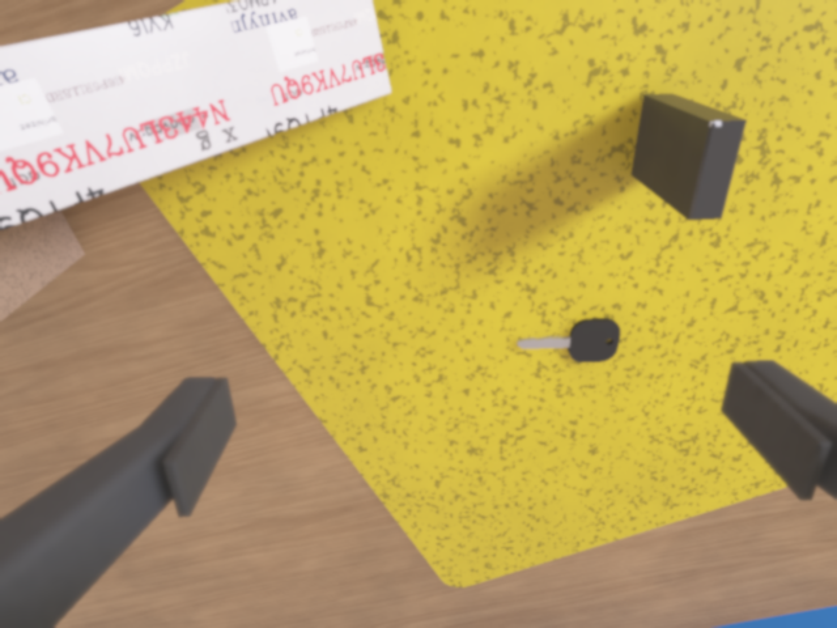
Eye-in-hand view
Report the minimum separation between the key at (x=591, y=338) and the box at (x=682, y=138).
2.9 inches

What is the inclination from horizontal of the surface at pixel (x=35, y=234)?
90 degrees

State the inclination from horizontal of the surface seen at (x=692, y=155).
90 degrees

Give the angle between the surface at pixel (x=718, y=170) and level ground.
0 degrees

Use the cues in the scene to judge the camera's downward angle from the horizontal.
60 degrees

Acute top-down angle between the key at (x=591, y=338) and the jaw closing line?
1 degree

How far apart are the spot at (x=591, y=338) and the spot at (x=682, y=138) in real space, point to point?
4.5 inches

